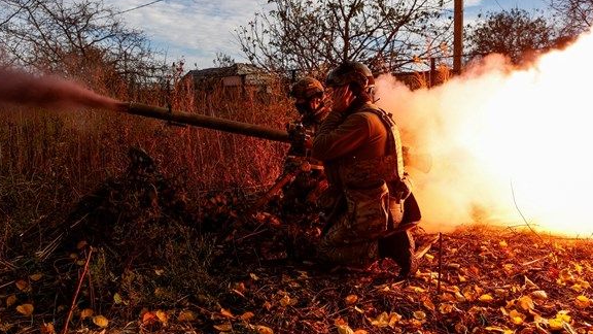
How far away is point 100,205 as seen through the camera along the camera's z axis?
16.1 feet

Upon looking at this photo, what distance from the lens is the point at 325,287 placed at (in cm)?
448

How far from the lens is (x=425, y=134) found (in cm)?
821

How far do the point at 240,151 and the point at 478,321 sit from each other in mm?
5592

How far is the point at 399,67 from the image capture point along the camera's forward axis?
12621mm

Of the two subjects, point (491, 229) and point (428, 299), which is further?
point (491, 229)

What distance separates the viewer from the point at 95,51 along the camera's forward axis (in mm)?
13029

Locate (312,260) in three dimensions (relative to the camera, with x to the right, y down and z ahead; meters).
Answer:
(0.17, 0.98, 5.12)

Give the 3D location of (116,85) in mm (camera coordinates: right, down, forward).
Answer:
(-3284, -1497, 8939)

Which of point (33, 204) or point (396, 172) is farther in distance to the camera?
point (33, 204)

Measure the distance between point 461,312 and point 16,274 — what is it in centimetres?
390

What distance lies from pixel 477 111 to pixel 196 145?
488 centimetres

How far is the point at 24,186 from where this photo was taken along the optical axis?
6830mm

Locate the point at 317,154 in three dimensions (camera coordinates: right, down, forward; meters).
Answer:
(0.20, -0.12, 4.60)

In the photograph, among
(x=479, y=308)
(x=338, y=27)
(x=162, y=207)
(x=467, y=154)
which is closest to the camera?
(x=479, y=308)

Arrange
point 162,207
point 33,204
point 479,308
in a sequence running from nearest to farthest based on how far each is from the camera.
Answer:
point 479,308 → point 162,207 → point 33,204

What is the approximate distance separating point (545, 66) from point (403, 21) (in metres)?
4.84

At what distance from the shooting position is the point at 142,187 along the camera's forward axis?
16.8ft

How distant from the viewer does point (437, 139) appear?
8.29 meters

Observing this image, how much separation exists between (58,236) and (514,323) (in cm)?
424

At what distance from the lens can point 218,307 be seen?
13.1 feet

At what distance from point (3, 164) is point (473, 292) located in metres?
6.74

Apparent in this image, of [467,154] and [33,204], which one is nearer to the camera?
[33,204]
